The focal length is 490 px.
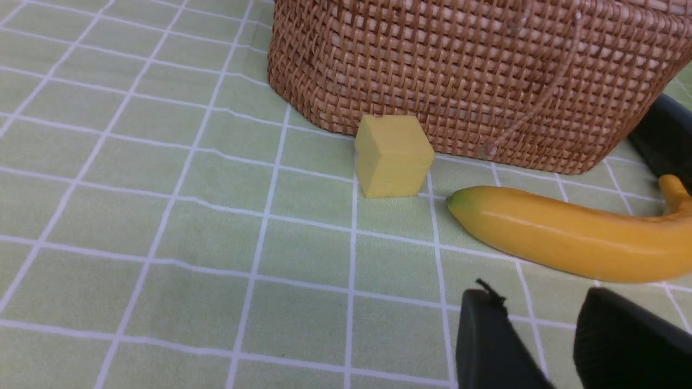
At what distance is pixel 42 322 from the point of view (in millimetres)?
180

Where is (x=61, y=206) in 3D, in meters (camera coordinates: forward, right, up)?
(0.218, -0.128, -0.003)

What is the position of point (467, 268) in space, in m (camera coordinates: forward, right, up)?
(0.257, 0.062, -0.036)

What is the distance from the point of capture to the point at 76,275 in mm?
197

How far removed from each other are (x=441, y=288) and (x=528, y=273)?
0.057 m

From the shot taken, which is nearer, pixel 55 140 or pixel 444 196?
pixel 55 140

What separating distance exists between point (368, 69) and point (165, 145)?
0.118m

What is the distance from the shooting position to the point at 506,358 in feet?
0.288

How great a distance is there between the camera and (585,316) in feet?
0.358

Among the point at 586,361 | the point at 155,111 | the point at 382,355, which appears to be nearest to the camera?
the point at 586,361

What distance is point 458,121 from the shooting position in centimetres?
29.7

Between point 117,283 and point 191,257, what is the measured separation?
0.031 m

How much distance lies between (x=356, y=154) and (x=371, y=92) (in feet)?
0.129

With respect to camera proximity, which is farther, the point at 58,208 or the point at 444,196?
the point at 444,196

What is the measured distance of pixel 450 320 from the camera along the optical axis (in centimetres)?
23.0

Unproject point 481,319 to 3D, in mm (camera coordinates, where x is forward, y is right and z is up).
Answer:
(100, 27, -24)

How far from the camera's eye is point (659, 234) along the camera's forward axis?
259mm

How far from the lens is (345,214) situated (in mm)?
262

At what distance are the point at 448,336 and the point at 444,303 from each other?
1.8cm

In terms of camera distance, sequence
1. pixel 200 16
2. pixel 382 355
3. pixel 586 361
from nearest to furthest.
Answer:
pixel 586 361 < pixel 382 355 < pixel 200 16

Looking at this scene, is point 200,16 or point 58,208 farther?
point 200,16

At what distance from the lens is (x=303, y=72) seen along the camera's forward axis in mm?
293

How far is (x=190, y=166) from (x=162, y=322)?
9.3 centimetres
